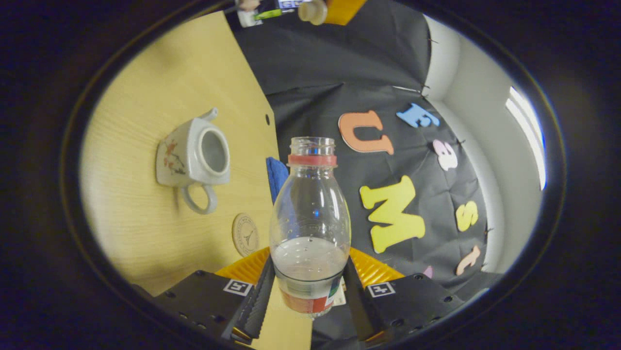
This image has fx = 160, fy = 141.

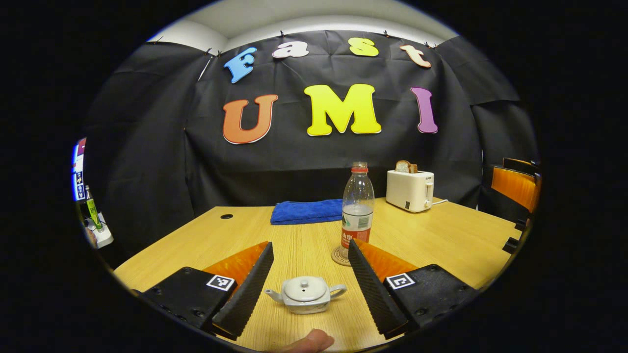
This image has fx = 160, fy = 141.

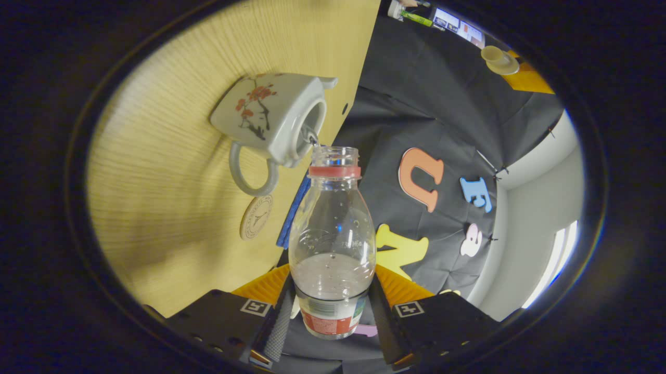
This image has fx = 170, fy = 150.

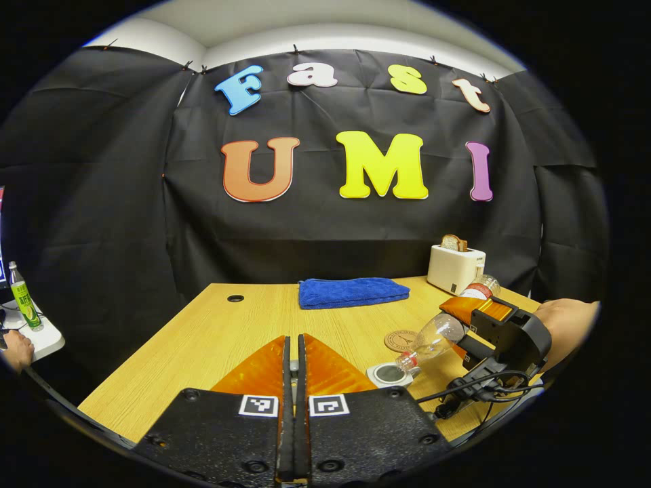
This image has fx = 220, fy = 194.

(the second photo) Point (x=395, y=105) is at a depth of 61.0 cm.
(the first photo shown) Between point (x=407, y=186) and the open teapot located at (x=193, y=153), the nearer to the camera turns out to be the open teapot located at (x=193, y=153).
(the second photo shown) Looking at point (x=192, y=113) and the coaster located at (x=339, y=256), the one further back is point (x=192, y=113).
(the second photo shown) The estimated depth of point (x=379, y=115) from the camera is 62.6 cm.
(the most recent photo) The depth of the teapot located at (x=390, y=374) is 24.3 cm.
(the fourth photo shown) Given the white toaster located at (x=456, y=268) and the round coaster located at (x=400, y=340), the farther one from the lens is the white toaster.
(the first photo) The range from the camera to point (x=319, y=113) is 86.5 cm.
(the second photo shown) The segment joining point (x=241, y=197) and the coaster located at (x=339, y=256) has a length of 57.4 cm.
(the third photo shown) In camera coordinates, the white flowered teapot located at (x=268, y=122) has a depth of 7.6 cm.
